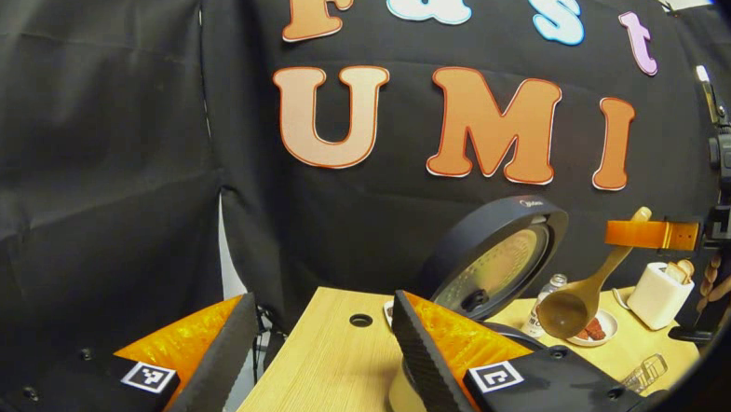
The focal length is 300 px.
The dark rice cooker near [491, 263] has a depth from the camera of 351 millimeters.
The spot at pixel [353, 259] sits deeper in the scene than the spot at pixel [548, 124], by 235 millimeters.
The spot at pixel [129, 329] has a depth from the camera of 482 millimeters.
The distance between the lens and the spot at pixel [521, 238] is 340 millimeters.
